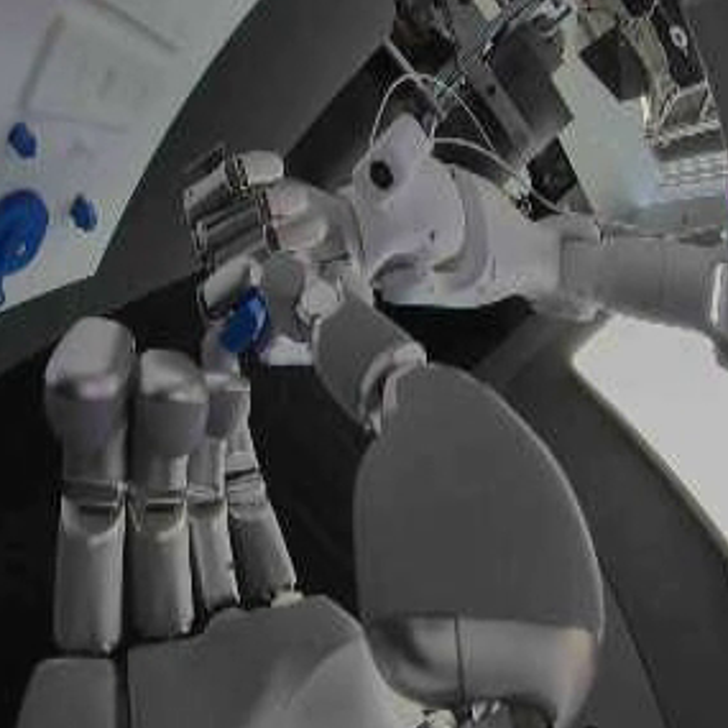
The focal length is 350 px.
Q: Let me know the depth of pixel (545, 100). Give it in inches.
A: 42.8 in
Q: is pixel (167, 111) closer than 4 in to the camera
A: No
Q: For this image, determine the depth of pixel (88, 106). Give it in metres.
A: 0.160 m
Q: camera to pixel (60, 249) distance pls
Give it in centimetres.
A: 22.9 cm
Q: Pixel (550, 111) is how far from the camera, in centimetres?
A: 109.4 cm
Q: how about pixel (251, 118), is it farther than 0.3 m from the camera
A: Yes
